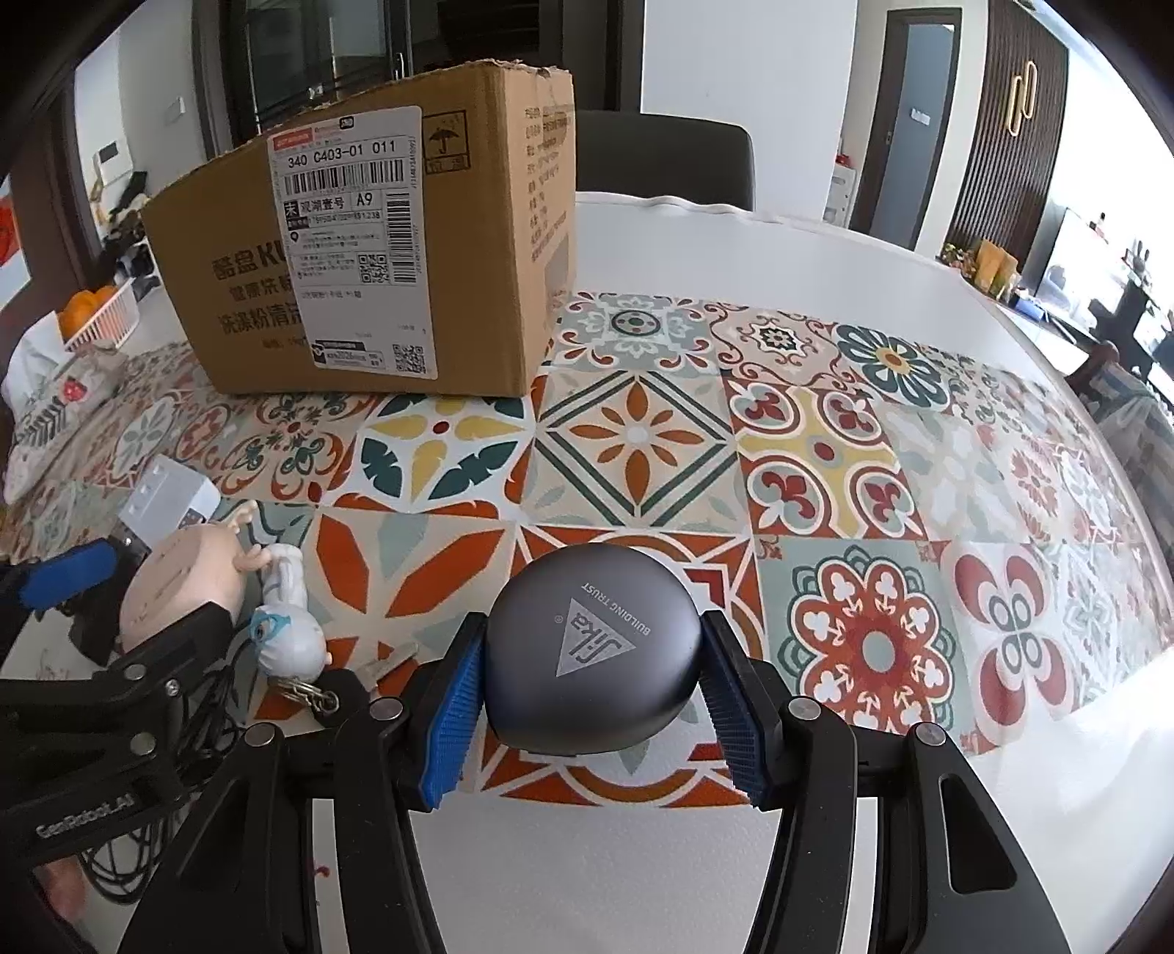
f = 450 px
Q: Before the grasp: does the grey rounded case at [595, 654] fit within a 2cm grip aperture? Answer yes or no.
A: No
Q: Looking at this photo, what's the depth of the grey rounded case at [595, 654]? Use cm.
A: It's about 9.7cm away.
